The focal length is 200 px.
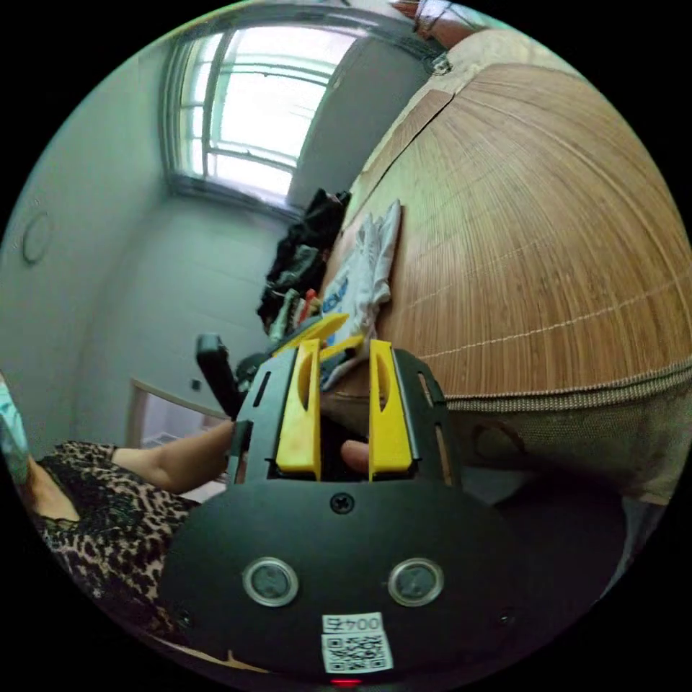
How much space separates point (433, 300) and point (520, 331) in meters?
0.112

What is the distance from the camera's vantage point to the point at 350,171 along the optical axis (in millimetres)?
1685

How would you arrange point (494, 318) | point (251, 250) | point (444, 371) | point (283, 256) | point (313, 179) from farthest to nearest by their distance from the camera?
point (251, 250), point (313, 179), point (283, 256), point (444, 371), point (494, 318)

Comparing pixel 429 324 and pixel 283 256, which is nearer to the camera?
pixel 429 324

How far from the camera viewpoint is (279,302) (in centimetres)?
131.5

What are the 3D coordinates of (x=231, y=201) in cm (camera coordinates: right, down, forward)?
(-176.0, -225.6, 219.6)

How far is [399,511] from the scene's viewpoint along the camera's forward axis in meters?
0.042

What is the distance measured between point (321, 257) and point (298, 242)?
24.0cm

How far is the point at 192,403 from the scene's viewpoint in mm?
1818

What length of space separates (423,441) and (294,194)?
3102 millimetres

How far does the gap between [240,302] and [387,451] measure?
264.5cm

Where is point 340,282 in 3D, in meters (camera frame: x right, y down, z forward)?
(-0.026, -0.205, 0.572)

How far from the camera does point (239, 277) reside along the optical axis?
2.261 metres

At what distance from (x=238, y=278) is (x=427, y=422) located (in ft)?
9.166

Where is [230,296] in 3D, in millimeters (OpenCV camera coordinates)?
(-1477, -694, 2188)

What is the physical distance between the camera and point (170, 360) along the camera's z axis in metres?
1.773

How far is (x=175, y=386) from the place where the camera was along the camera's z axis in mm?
1755

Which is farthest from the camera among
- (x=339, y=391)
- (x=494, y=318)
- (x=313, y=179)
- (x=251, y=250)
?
(x=251, y=250)

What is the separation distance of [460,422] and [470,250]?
0.168 meters

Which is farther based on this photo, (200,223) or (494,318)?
(200,223)

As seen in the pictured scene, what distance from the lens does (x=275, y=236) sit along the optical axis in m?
2.515

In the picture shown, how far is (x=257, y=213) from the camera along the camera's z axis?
7.965ft

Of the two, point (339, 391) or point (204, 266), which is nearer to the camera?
point (339, 391)
